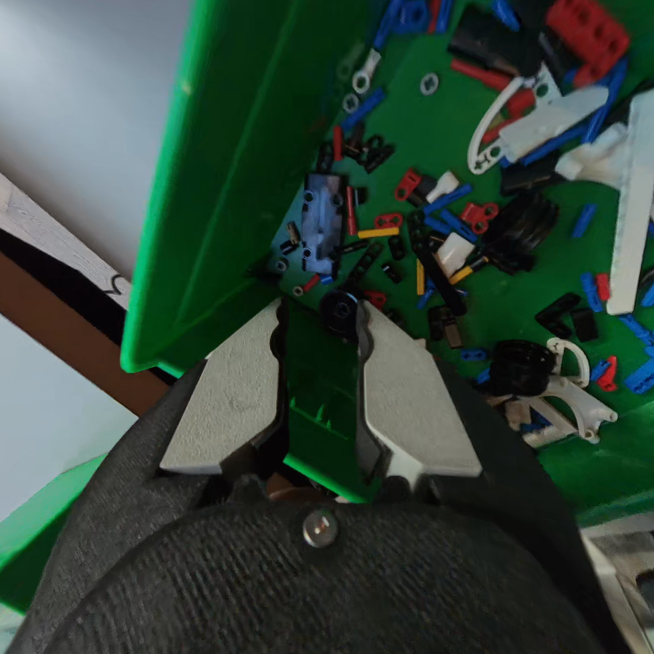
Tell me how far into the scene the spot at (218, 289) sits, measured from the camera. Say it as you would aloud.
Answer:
sixteen centimetres
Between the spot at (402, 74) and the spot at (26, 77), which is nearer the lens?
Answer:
the spot at (402, 74)
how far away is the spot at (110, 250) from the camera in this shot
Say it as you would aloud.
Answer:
twenty-two centimetres
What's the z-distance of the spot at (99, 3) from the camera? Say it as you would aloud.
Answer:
fifteen centimetres
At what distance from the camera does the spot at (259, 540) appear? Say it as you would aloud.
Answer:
five centimetres
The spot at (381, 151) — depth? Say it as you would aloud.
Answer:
fifteen centimetres
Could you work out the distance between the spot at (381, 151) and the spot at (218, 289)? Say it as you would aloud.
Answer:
eleven centimetres
